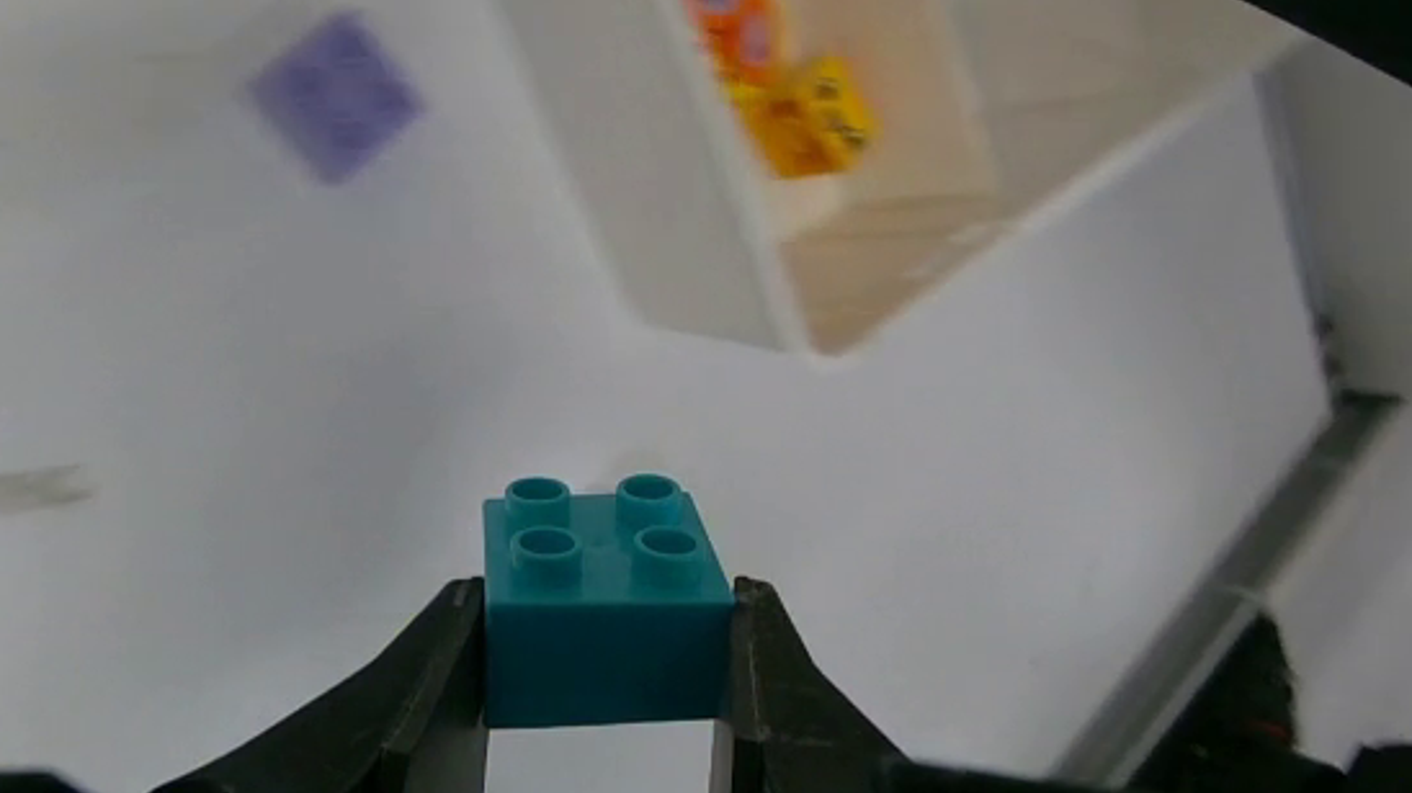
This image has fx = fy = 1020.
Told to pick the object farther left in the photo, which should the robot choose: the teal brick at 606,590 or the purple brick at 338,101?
The purple brick.
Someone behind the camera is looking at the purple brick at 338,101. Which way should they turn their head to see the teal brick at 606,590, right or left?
Right.
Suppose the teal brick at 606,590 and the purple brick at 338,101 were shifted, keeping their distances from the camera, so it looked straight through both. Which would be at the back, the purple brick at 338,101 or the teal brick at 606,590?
The purple brick.
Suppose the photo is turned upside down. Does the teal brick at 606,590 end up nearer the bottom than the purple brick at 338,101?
No.
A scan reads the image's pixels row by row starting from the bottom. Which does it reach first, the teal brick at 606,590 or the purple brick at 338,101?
The teal brick.
